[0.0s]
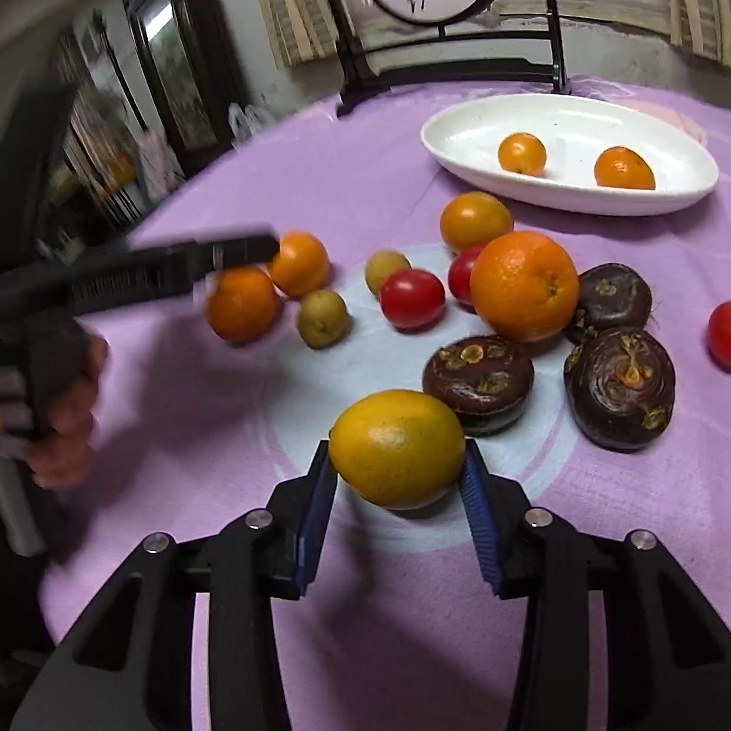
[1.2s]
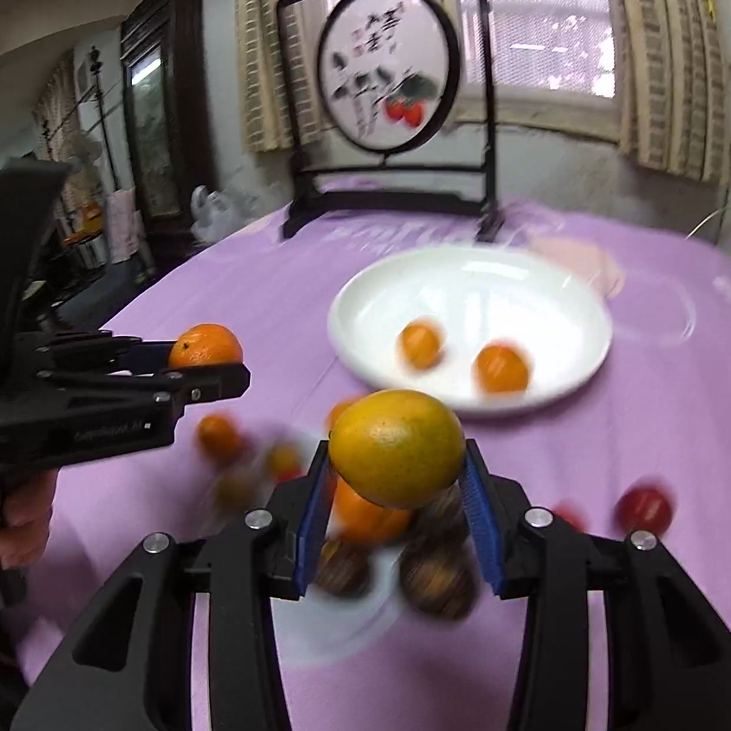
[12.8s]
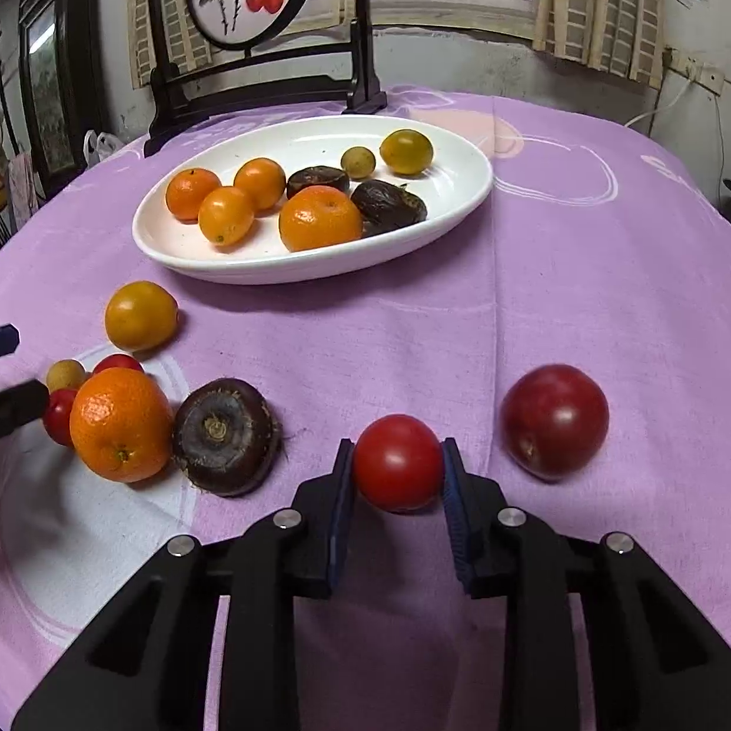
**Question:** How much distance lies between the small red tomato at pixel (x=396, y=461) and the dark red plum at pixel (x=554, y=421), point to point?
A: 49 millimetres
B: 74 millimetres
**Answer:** A

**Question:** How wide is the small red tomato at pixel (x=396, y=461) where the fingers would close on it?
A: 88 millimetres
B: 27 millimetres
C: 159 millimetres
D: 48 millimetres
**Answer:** B

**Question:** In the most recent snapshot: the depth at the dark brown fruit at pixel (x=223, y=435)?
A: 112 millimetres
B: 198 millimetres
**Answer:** A

